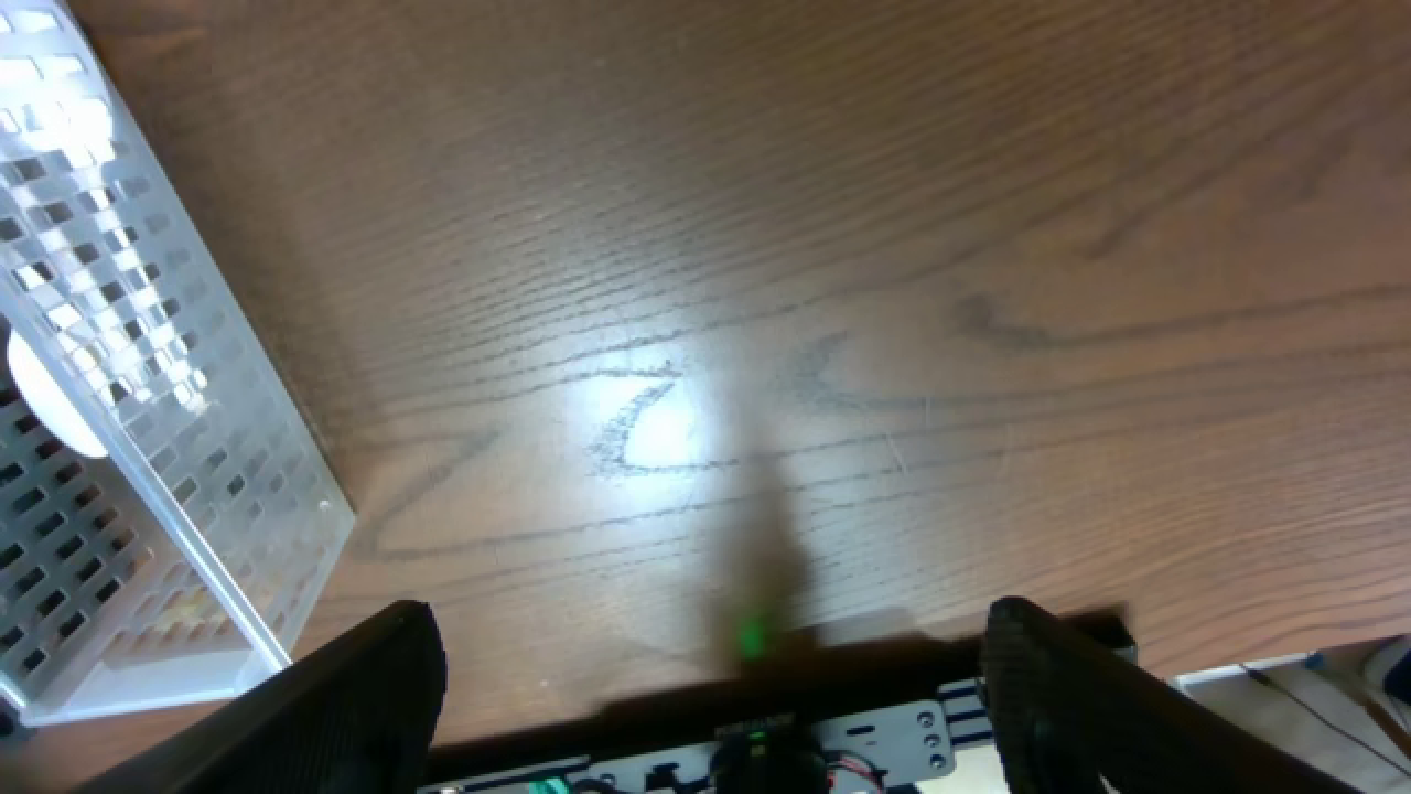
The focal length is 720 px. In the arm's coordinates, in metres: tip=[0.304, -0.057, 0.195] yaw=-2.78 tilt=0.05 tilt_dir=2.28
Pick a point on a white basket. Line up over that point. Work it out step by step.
White basket: at (148, 543)
Where the gripper would land: (694, 240)
Error right in the picture ≈ -0.270 m
Error up in the picture ≈ -0.150 m
Picture right, in the arm's axes = (cos(yaw), sin(yaw)) = (cos(-2.78), sin(-2.78)) = (-0.935, -0.354)
Picture up, in the arm's axes = (-sin(yaw), cos(yaw)) = (0.354, -0.935)
Move = error right · picture right + error up · picture up = -0.270 · (-0.935, -0.354) + (-0.150) · (0.354, -0.935) = (0.199, 0.236) m
New position = tip + move = (0.304, -0.057) + (0.199, 0.236) = (0.503, 0.179) m
Length of the move = √(0.199² + 0.236²) = 0.309 m
Lined up before the move (within 0.02 m)? 0.309 ≥ 0.02, so no
